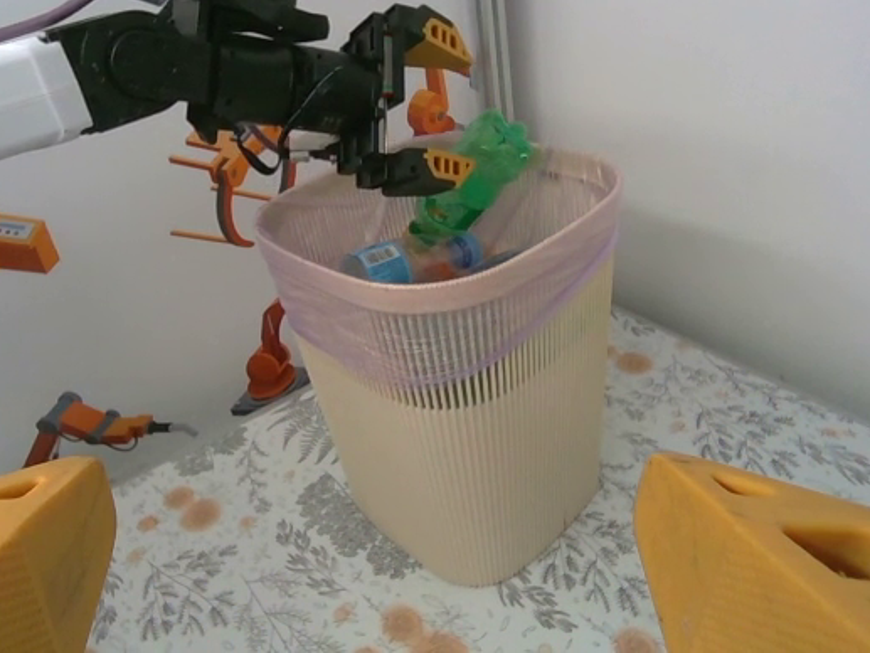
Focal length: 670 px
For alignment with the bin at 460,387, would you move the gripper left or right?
Right.
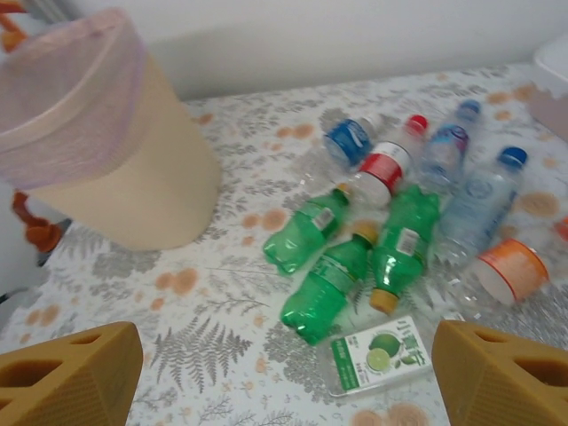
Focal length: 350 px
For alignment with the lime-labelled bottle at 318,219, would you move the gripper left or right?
Right.
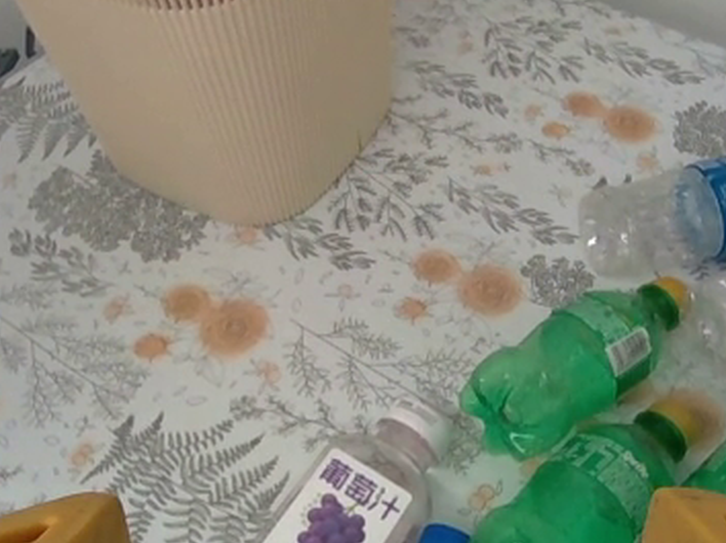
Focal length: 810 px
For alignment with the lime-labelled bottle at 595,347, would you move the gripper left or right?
Right.
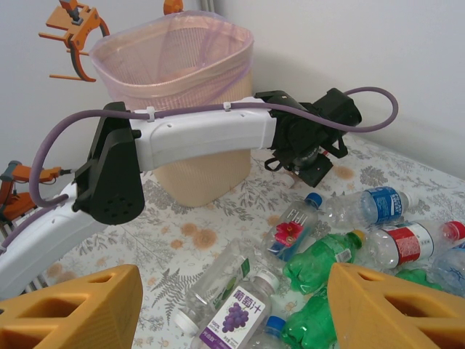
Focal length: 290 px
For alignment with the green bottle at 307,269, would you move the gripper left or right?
Right.
